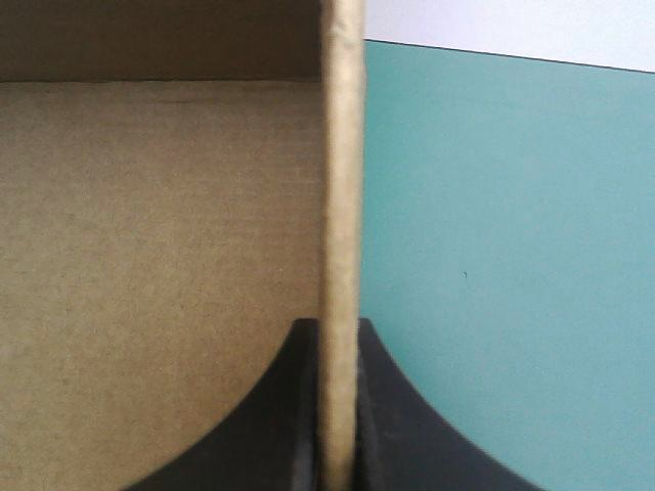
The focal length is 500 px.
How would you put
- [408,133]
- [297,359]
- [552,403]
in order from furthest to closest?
[408,133]
[552,403]
[297,359]

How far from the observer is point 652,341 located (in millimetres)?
362

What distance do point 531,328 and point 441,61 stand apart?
0.264 m

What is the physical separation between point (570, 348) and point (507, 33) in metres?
0.300

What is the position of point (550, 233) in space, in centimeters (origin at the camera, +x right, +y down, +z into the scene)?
(17.8, 1.0, 40.6)

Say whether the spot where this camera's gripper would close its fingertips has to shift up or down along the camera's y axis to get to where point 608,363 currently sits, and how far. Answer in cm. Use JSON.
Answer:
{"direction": "down", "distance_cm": 6.8}

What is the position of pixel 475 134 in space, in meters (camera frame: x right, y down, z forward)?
(0.133, -0.078, 0.454)

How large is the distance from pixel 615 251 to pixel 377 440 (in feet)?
1.265

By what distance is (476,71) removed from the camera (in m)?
0.481

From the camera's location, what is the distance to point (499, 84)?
1.542ft

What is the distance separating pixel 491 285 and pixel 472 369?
0.067 metres

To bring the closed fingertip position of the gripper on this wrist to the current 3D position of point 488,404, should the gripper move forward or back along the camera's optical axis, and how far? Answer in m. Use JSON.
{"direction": "forward", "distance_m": 0.242}

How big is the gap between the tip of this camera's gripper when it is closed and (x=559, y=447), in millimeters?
299

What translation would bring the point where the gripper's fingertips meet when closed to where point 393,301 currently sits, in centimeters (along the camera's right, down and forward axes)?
(5.2, 3.2, 28.4)

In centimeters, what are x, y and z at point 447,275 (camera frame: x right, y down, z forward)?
(9.7, 4.3, 40.7)

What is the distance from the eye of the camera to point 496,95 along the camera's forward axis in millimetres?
466

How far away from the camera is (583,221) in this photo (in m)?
0.405

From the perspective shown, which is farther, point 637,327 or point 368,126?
point 368,126

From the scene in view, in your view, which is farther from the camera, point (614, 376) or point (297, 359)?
point (614, 376)

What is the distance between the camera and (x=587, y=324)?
37.4 cm

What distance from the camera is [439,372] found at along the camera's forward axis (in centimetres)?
37.8

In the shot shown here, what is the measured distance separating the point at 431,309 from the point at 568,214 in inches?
5.33

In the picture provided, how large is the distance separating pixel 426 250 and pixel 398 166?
84 millimetres

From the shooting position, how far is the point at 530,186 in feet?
1.394

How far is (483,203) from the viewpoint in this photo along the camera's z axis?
0.427m

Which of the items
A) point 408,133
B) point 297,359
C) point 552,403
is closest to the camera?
point 297,359
